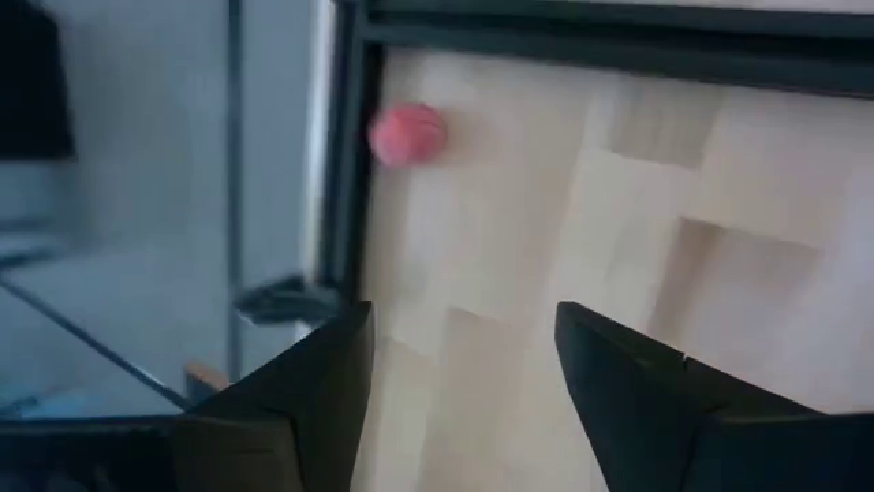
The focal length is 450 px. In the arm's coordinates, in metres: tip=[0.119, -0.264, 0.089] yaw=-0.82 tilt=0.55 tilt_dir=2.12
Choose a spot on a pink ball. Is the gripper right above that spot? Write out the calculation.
Pink ball: pixel (407, 130)
Going straight down, the gripper lands at: (576, 241)
Gap right in the picture: about -0.070 m
Gap up in the picture: about 0.046 m
Picture right, in the arm's axes = (cos(yaw), sin(yaw)) = (cos(-0.82), sin(-0.82)) = (0.682, -0.731)
Picture up, in the arm's axes = (-sin(yaw), cos(yaw)) = (0.731, 0.682)
Move = gap right * picture right + gap up * picture up = -0.070 * (0.682, -0.731) + 0.046 * (0.731, 0.682) = (-0.014, 0.083) m
New position = tip + move = (0.119, -0.264) + (-0.014, 0.083) = (0.105, -0.181) m
Distance to move = sqrt((-0.014)^2 + 0.083^2) = 0.084 m
Lined up (within 0.02 m)? 0.084 >= 0.02, so no
